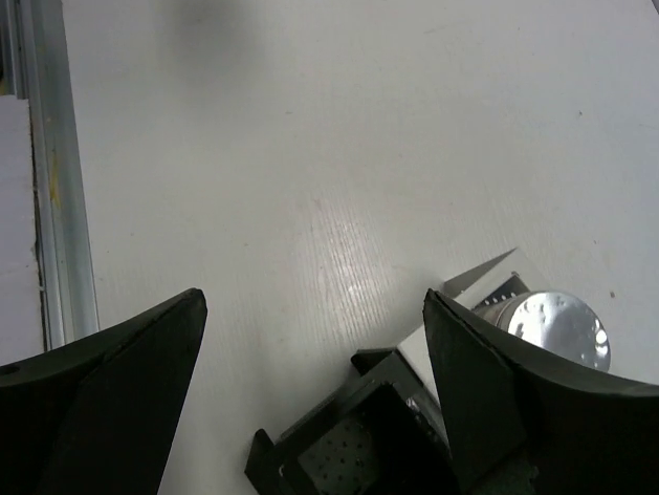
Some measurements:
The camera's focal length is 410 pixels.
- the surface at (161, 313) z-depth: 11.5 cm
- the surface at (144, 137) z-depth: 39.4 cm
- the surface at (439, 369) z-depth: 13.1 cm
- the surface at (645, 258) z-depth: 42.2 cm
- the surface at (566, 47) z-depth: 48.4 cm
